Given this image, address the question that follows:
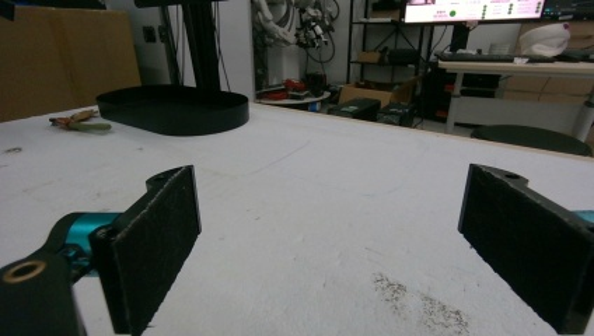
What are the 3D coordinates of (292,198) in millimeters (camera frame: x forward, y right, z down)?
(265, -3, 25)

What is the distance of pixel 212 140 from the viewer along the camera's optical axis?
39.6cm

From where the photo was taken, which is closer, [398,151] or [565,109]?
[398,151]

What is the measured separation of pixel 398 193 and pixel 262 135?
0.697 ft

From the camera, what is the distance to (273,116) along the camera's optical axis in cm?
50.3

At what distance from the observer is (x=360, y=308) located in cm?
16.3

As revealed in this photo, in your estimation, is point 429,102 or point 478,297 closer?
point 478,297

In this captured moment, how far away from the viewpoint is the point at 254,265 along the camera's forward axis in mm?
193

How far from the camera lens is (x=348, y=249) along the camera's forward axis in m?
0.206

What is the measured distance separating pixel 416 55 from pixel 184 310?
2.931 meters

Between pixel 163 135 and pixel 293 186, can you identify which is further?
pixel 163 135

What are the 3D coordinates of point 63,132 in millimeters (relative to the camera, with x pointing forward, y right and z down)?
(442, -340, -54)

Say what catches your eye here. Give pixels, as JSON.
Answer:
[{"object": "monitor", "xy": [472, 9]}]

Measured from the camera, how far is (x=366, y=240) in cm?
21.4

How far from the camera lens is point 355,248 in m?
0.207

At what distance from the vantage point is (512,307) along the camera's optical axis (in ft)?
0.535

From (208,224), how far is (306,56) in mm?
3163

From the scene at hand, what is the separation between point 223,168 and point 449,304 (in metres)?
0.231
